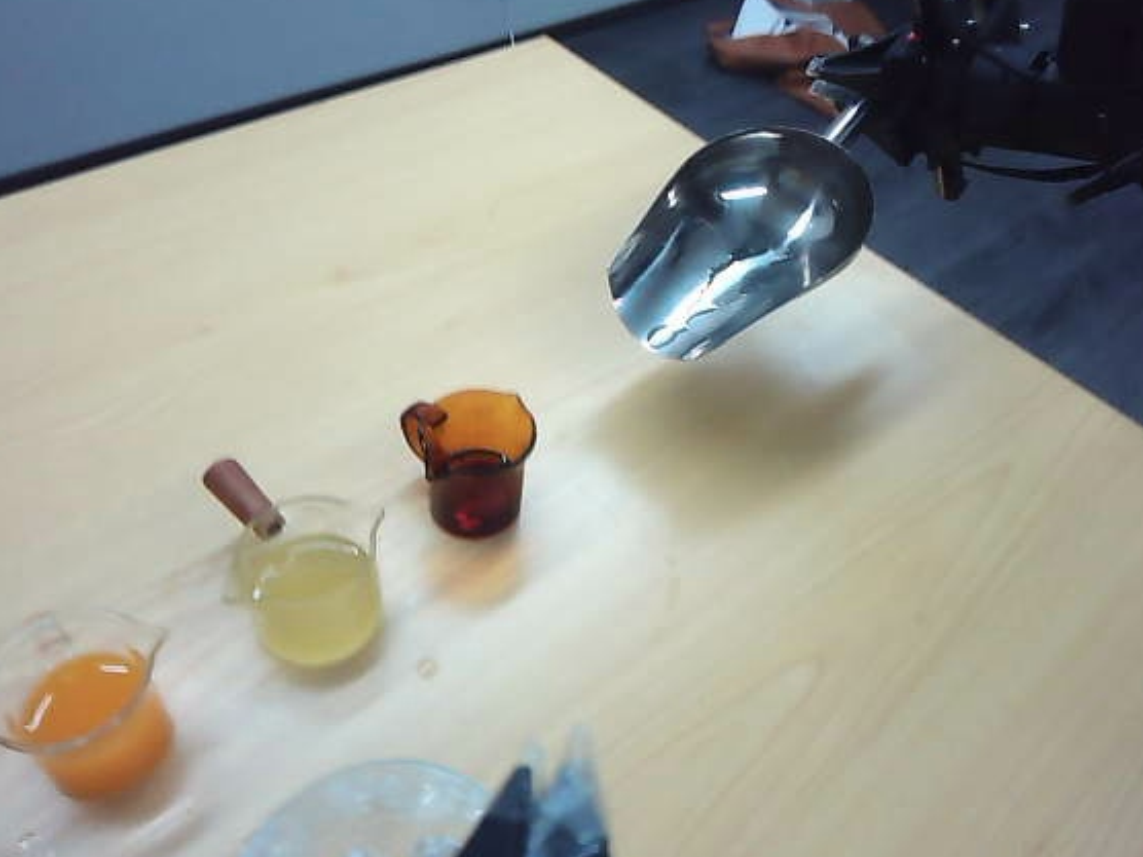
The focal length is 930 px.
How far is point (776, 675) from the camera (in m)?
0.469
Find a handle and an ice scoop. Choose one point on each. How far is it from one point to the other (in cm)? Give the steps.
Handle: pixel (847, 124), depth ≈ 59.0 cm
Ice scoop: pixel (743, 239), depth ≈ 53.4 cm
Offset across the image ≈ 11.1 cm
Depth offset = 59.0 - 53.4 = 5.6 cm
Straight-line distance = sqrt(offset across the image^2 + depth offset^2) = sqrt(11.1^2 + 5.6^2) = 12.4 cm
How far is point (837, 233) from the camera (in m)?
0.540
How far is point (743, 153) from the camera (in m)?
0.564
